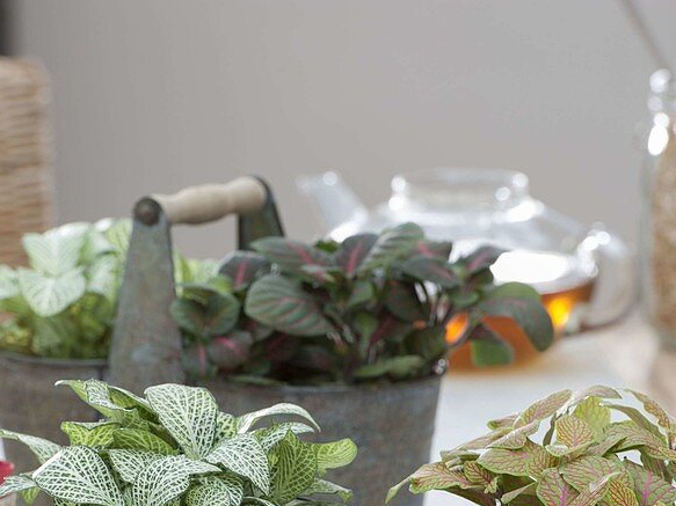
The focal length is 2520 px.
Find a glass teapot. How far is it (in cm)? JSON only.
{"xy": [500, 222], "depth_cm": 176.3}
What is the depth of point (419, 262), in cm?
127.4
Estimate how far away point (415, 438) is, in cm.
131.8
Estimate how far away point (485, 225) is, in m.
1.756
